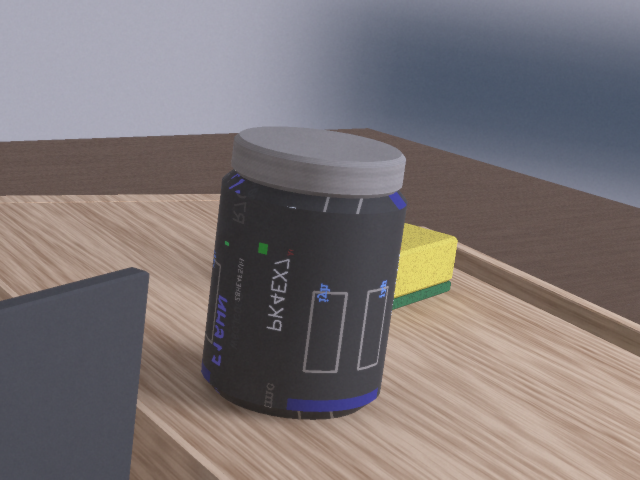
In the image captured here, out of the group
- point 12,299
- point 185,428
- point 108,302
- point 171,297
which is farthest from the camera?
point 171,297

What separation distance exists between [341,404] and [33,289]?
203mm

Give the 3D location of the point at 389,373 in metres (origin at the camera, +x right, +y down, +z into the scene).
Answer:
(0.032, 0.061, 0.658)

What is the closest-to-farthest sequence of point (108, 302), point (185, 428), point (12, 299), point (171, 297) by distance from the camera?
1. point (12, 299)
2. point (108, 302)
3. point (185, 428)
4. point (171, 297)

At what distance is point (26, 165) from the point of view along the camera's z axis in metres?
5.348

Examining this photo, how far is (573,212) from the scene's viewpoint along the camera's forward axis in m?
5.766

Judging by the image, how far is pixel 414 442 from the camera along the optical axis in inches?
22.80

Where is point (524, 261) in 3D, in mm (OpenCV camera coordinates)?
(696, 73, 4868)

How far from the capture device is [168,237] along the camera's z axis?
845 millimetres

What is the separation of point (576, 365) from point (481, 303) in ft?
0.322

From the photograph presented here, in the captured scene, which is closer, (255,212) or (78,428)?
(78,428)

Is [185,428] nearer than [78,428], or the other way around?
[78,428]

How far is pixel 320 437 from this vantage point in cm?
57.2

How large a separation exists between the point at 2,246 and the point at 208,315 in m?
0.222

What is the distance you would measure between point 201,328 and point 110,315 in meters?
0.211

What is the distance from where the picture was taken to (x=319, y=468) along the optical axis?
54.2 centimetres

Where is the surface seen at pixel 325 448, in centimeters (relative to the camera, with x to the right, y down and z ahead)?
(0.2, 8.2, 56.1)

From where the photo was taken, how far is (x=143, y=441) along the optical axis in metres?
0.575

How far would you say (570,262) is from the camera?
493.6cm

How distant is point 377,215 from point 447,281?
0.793 feet

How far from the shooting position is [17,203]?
879 millimetres

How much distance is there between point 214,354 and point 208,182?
16.025 feet

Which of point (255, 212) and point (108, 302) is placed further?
point (255, 212)
